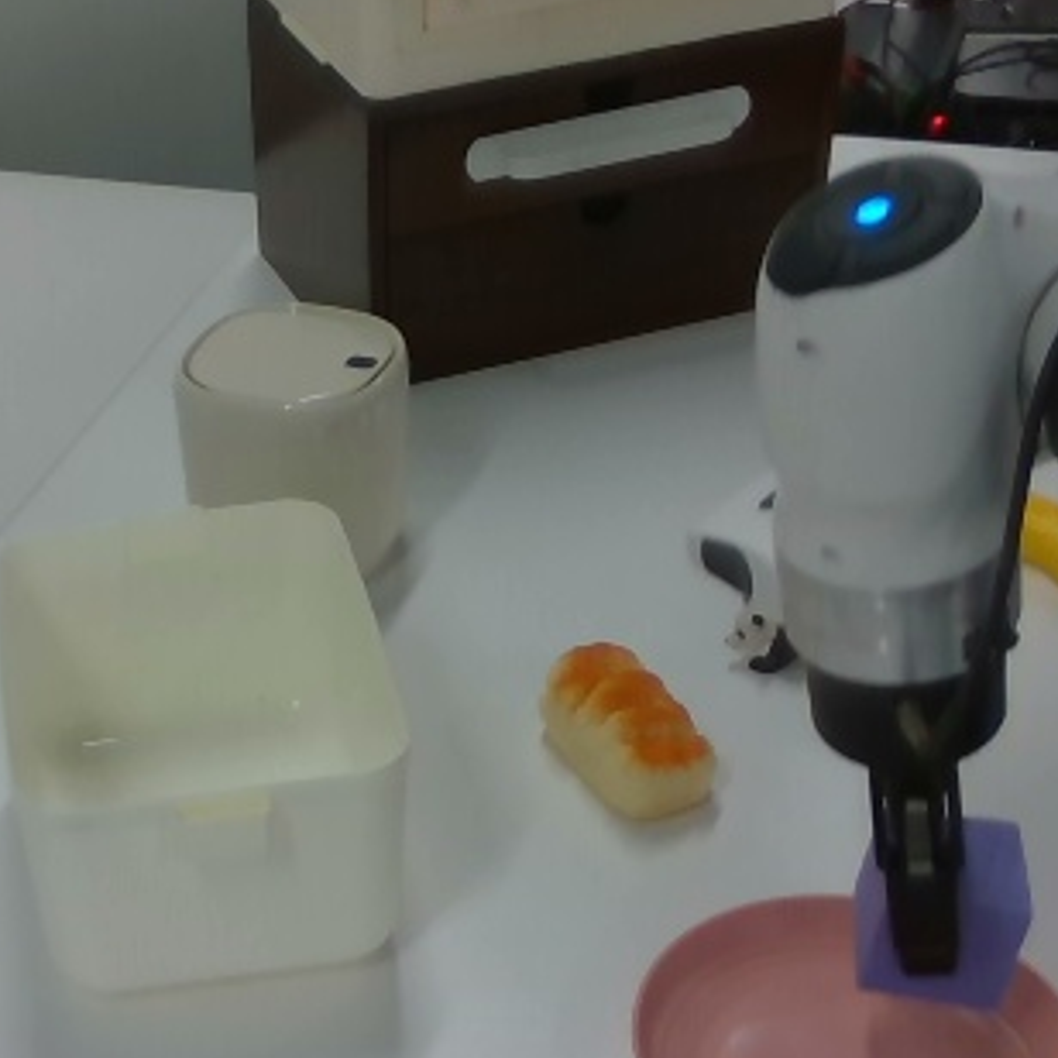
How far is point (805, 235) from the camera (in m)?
0.702
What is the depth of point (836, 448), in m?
0.714
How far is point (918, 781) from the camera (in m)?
0.814
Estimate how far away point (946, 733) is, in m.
0.799
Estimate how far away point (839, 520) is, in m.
0.739
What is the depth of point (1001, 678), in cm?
80.4
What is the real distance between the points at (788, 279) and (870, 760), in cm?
21.2
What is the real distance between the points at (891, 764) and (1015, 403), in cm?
15.6
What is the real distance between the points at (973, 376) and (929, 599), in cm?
8.9
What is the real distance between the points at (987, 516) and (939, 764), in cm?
11.4
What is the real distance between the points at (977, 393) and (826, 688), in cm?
14.9
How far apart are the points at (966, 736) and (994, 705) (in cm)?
1.6
